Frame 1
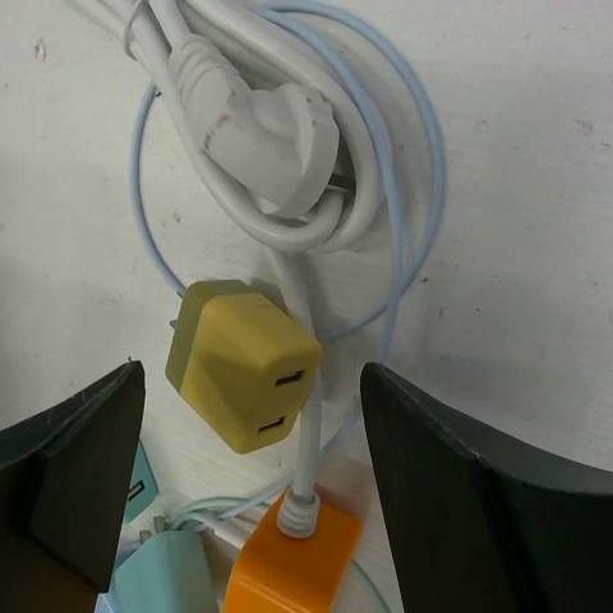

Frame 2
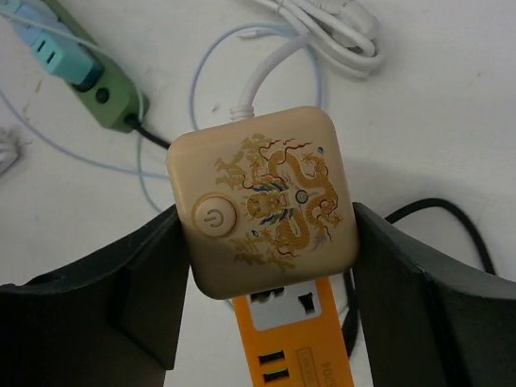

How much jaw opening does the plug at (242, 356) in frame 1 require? 5.4 cm
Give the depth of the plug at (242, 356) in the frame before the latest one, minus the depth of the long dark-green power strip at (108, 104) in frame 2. -21.1 cm
